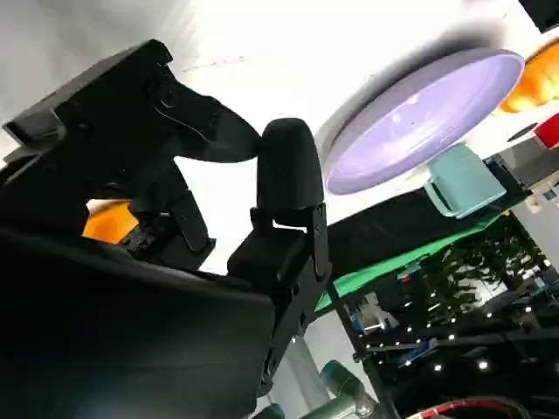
[request] Give the 3D distance separating the spot at pixel [433, 278] and the spot at pixel [227, 216].
A. 1971mm
B. 8879mm
C. 4184mm
[reply] C.
[request] Quick one: depth of the spot at pixel [390, 266]?
A. 1012mm
B. 1549mm
C. 2370mm
D. 661mm
[reply] A.
[request] Could you figure out which of the spot at pixel [544, 331] and the spot at pixel [227, 216] is farther away?
A. the spot at pixel [227, 216]
B. the spot at pixel [544, 331]
[reply] B.
[request] How much distance separates the camera from the spot at pixel [433, 278]?
A. 7845mm
B. 4025mm
C. 2065mm
[reply] B.
[request] Quick one: depth of the spot at pixel [508, 249]?
A. 3711mm
B. 1706mm
C. 2516mm
[reply] A.
[request] What is the true 3D distance from the spot at pixel [323, 61] to the spot at pixel [544, 331]?
A. 16055mm
B. 4857mm
C. 8830mm
D. 29189mm
[reply] B.
